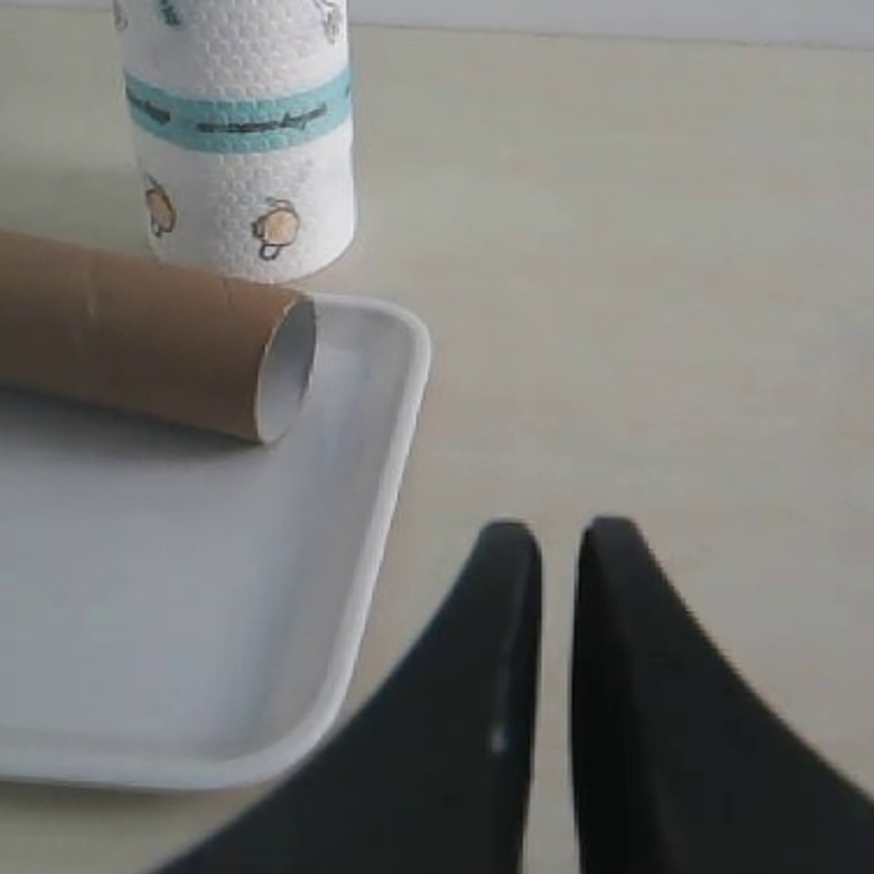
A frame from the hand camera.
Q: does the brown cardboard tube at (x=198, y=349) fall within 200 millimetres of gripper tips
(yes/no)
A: no
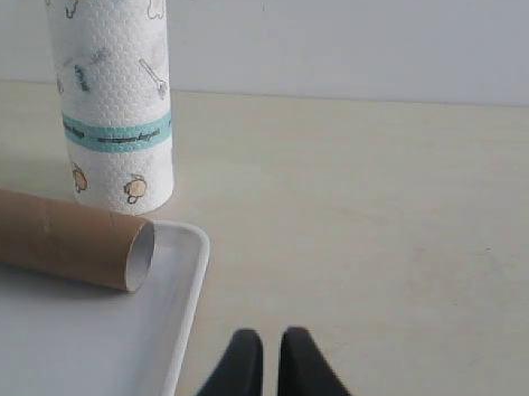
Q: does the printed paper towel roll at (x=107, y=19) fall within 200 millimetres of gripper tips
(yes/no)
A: no
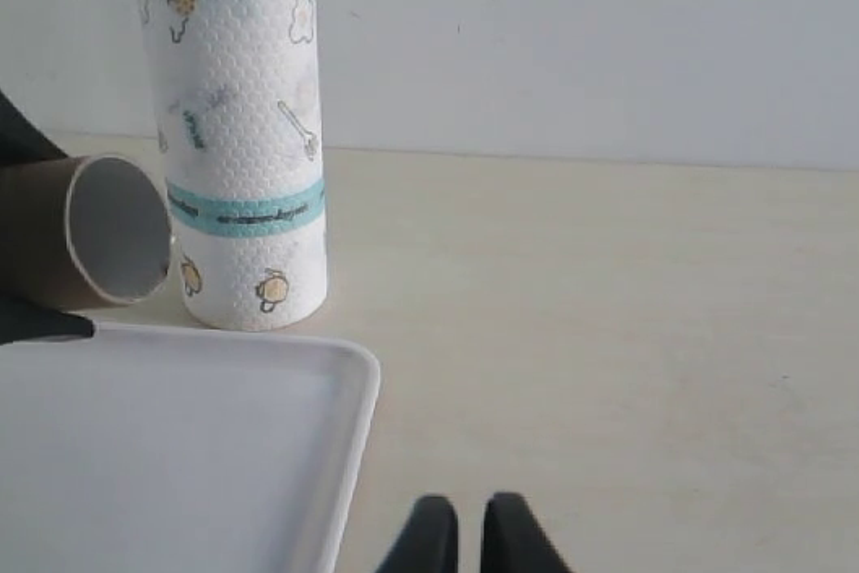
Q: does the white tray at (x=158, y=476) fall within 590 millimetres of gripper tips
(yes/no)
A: yes
